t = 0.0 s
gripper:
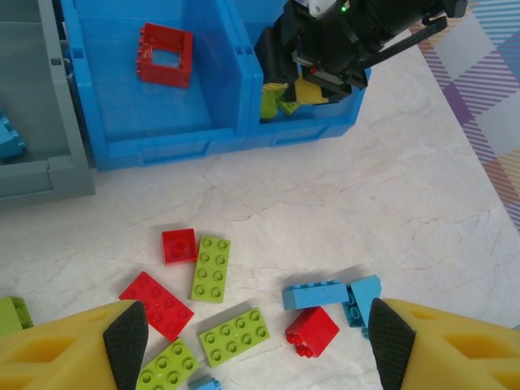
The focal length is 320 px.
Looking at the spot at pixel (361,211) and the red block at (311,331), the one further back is the spot at pixel (361,211).
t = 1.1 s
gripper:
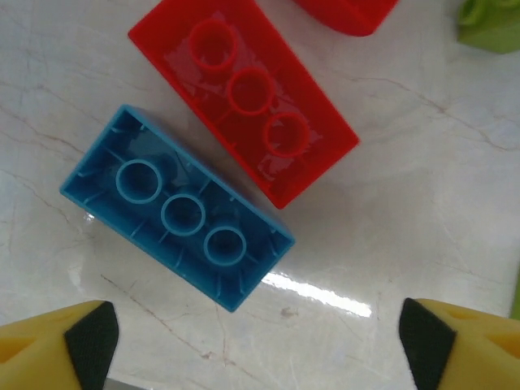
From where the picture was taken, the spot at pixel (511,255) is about 13 cm away.
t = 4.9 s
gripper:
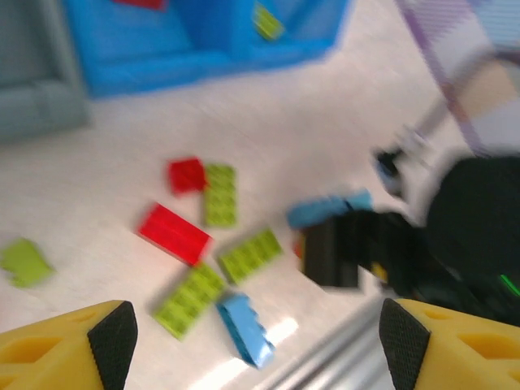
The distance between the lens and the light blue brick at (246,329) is 28 cm.
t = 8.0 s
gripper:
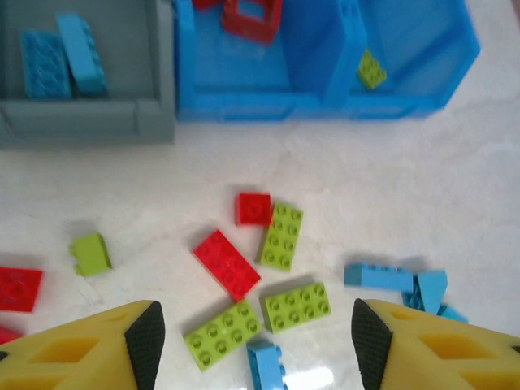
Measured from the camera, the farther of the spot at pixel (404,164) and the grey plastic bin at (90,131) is the spot at pixel (404,164).
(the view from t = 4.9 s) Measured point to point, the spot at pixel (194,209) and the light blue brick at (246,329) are 13 cm apart.
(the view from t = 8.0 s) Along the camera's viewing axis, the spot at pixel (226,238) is 30 cm out.
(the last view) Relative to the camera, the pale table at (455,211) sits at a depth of 41 cm.
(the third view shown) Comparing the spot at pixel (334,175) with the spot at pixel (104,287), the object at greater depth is the spot at pixel (334,175).
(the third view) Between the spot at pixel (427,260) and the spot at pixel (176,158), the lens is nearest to the spot at pixel (427,260).
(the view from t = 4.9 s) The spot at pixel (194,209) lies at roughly 33 cm from the camera.
